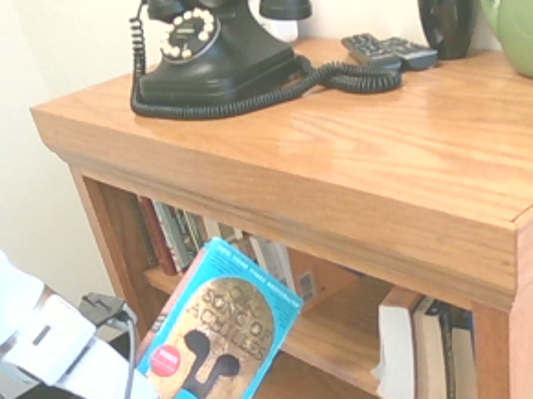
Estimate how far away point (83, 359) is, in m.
0.625
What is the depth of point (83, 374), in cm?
61.9
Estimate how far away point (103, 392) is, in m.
0.623
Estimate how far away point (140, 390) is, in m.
0.640
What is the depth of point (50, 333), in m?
0.627
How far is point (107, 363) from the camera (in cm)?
62.6
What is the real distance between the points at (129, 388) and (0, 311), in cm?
12.9
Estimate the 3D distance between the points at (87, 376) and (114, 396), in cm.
3.0
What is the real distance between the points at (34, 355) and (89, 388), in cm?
5.6
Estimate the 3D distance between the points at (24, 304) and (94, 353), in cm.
7.8
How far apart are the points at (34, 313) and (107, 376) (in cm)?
8.9
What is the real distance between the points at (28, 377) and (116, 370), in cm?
8.5
